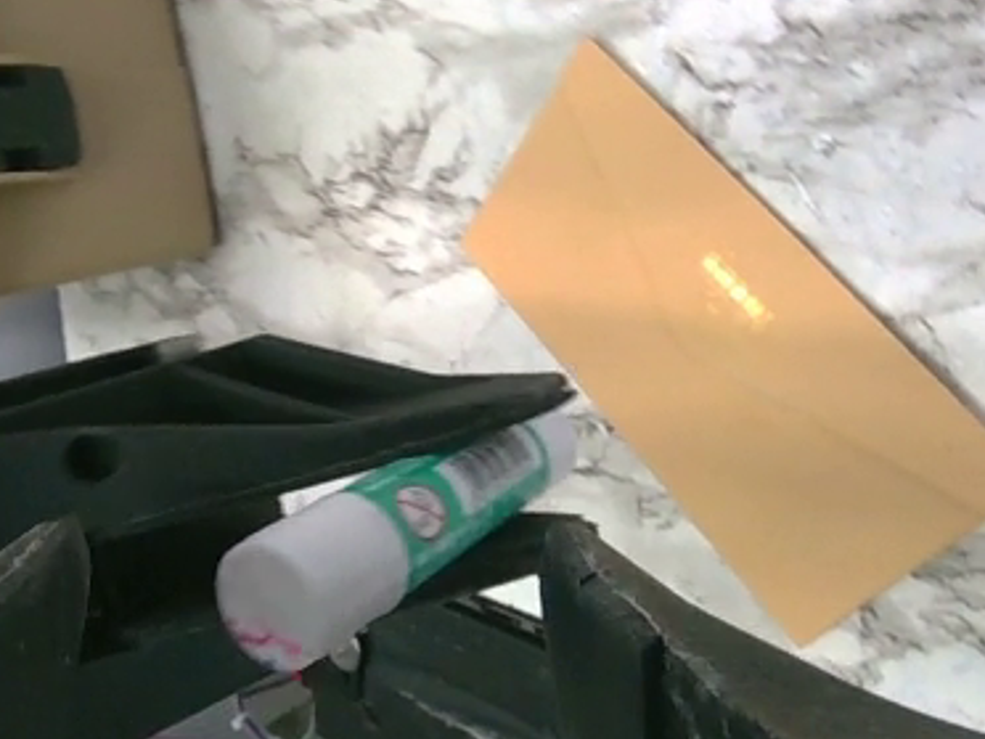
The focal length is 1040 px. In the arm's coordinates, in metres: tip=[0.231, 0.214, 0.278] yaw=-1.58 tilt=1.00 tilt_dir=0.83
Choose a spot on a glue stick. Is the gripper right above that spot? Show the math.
Glue stick: at (300, 589)
Where the gripper would land: (311, 548)
Gap right in the picture ≈ 0.005 m
Gap up in the picture ≈ -0.003 m
Picture right, in the arm's axes = (cos(yaw), sin(yaw)) = (cos(-1.58), sin(-1.58)) = (-0.009, -1.000)
Picture up, in the arm's axes = (-sin(yaw), cos(yaw)) = (1.000, -0.009)
Move = gap right · picture right + gap up · picture up = 0.005 · (-0.009, -1.000) + (-0.003) · (1.000, -0.009) = (-0.003, -0.005) m
New position = tip + move = (0.231, 0.214) + (-0.003, -0.005) = (0.228, 0.209) m
Distance to move = √((-0.003)² + (-0.005)²) = 0.006 m
Lined up (within 0.02 m)? 0.006 < 0.02, so yes
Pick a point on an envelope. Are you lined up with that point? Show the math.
Envelope: at (830, 464)
Where the gripper would land: (311, 548)
Gap right in the picture ≈ -0.042 m, ignoring height (the point only appears right of the landing spot because of the viewpoint)
Gap up in the picture ≈ -0.057 m, ignoring height (the point only appears above the landing spot because of the viewpoint)
Picture right, in the arm's axes = (cos(yaw), sin(yaw)) = (cos(-1.58), sin(-1.58)) = (-0.009, -1.000)
Picture up, in the arm's axes = (-sin(yaw), cos(yaw)) = (1.000, -0.009)
Move = gap right · picture right + gap up · picture up = -0.042 · (-0.009, -1.000) + (-0.057) · (1.000, -0.009) = (-0.057, 0.043) m
New position = tip + move = (0.231, 0.214) + (-0.057, 0.043) = (0.174, 0.257) m
Distance to move = √((-0.057)² + 0.043²) = 0.071 m
Lined up (within 0.02 m)? 0.071 ≥ 0.02, so no
